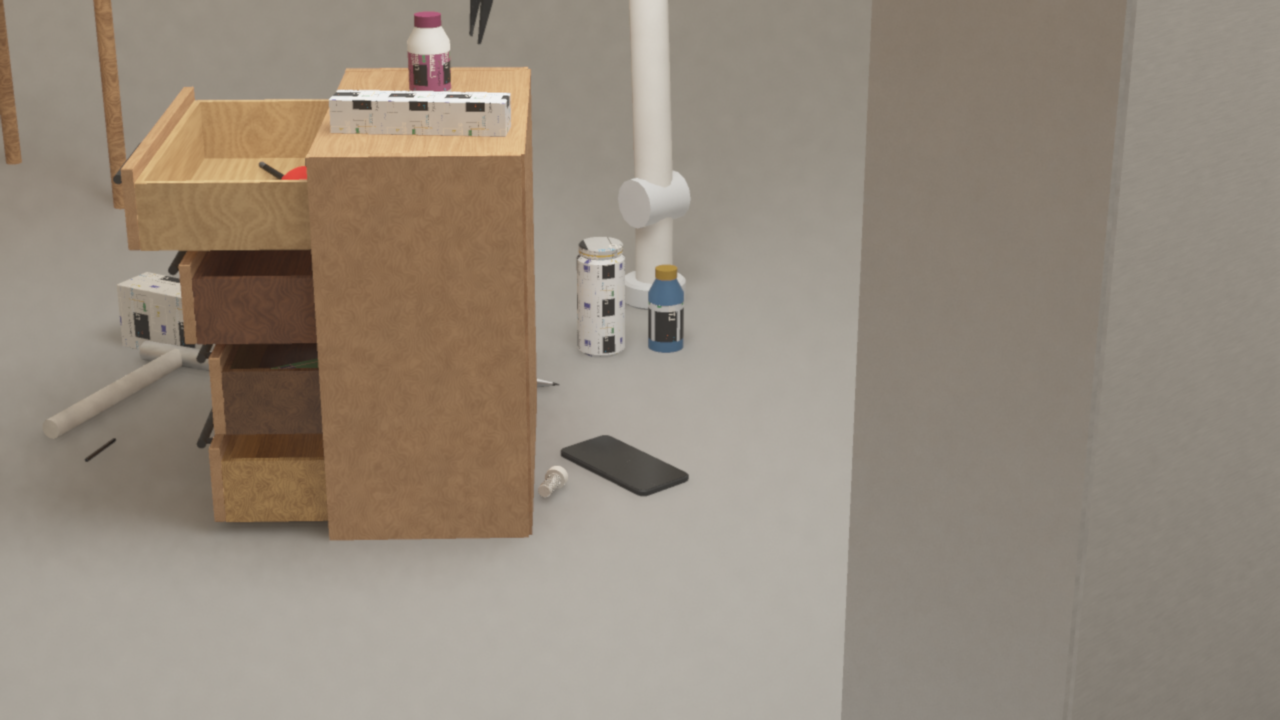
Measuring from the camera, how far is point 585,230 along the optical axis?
3.207m

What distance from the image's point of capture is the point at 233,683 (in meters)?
1.879

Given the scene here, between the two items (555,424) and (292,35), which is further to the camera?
(292,35)

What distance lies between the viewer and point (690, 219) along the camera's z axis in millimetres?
3263

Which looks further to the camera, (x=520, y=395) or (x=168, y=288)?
(x=168, y=288)

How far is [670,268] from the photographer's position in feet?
8.768

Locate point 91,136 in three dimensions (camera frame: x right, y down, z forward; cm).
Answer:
(-103.7, -42.3, 375.4)

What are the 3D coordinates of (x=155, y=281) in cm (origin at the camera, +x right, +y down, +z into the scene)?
(-65.8, -10.7, 269.4)

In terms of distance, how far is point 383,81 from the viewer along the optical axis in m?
2.316

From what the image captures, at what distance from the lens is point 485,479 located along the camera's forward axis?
7.027 ft

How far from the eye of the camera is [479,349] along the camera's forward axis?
6.848ft

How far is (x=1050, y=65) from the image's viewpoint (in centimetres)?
128.4

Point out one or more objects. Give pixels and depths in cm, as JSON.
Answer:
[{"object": "bottle", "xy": [666, 311], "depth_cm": 267.2}, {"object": "hammer", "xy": [126, 385], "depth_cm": 252.7}]

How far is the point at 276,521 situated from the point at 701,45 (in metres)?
2.528

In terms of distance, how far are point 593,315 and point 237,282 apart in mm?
678

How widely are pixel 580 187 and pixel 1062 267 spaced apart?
2167 millimetres

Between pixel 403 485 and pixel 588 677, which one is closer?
pixel 588 677

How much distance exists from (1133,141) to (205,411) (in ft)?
4.971
